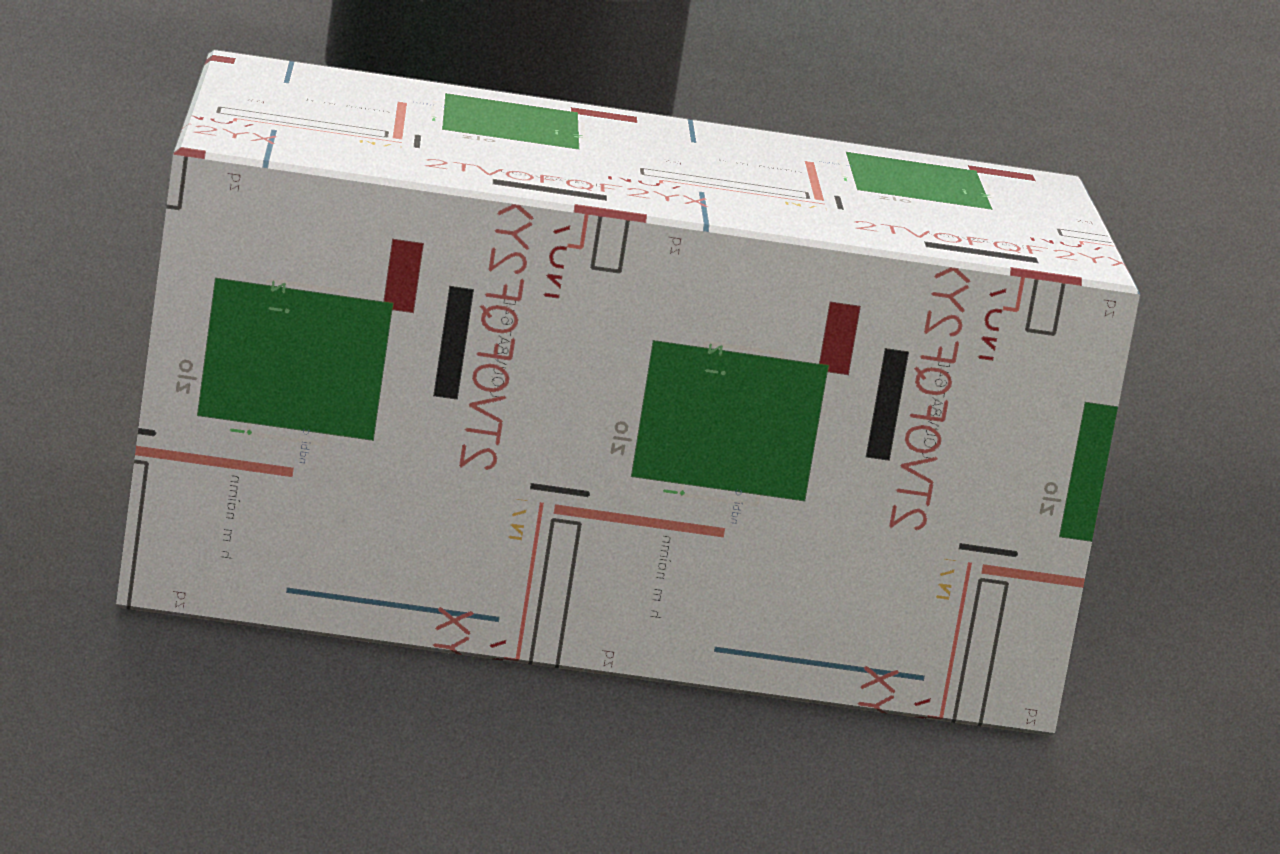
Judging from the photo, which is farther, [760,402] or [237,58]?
[237,58]

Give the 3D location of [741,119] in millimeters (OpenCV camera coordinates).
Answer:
(22, -66, 929)

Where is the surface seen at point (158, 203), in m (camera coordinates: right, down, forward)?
(-0.087, -0.041, 0.784)

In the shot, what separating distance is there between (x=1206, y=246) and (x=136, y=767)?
1.334 feet

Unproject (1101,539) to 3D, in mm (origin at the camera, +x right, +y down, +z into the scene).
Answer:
(72, 18, 676)

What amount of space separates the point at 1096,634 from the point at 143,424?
0.488 feet

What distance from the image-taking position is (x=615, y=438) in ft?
1.872

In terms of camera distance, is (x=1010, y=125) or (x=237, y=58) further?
(x=1010, y=125)

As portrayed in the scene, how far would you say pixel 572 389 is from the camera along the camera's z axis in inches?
22.38

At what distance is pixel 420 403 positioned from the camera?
56.9 cm

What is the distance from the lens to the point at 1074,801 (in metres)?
0.563

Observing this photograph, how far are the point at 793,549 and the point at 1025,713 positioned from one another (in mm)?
39

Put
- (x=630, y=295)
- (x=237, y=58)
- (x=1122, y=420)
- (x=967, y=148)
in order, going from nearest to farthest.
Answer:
(x=630, y=295), (x=237, y=58), (x=1122, y=420), (x=967, y=148)

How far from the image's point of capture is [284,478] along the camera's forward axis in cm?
57.1

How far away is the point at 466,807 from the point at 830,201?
0.353 feet

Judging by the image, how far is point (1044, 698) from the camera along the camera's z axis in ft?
1.911

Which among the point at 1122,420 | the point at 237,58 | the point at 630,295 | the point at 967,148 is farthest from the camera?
the point at 967,148

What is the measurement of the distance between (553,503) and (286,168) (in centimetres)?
5.7

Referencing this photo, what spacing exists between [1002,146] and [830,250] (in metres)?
0.386

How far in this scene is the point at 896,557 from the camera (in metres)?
0.576

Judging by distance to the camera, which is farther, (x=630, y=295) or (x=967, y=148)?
(x=967, y=148)

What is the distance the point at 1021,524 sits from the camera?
1.888ft

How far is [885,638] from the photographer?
580 mm
